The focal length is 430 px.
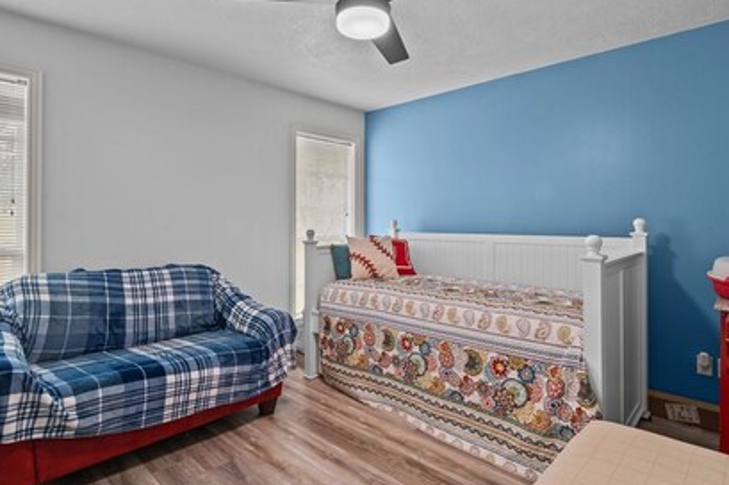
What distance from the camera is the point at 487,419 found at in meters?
2.37

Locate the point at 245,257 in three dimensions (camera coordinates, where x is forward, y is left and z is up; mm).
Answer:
(3649, 1002, -116)

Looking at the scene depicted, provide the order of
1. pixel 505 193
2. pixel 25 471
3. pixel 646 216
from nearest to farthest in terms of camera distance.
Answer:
pixel 25 471
pixel 646 216
pixel 505 193

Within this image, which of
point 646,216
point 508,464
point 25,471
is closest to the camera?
point 25,471

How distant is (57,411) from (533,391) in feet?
7.21

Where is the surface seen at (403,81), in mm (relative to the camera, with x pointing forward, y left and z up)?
(3609, -331, 1370)

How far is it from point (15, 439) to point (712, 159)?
3.84 m

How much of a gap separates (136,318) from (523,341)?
7.34ft

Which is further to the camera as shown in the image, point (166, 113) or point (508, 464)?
point (166, 113)

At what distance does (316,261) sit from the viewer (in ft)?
11.0

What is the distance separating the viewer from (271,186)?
150 inches

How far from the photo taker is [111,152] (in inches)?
113

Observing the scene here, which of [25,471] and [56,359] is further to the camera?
[56,359]

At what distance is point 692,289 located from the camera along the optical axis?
2731 millimetres

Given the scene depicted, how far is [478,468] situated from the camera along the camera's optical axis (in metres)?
2.22

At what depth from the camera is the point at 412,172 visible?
13.9 feet

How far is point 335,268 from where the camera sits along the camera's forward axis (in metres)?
3.50

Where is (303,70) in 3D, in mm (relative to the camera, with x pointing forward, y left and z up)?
(3358, 477, 1361)

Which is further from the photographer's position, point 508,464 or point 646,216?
point 646,216

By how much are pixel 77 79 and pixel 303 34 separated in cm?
147

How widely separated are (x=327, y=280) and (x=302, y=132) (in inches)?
58.2

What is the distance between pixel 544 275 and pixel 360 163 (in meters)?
2.23

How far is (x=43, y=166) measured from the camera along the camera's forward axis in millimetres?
2591
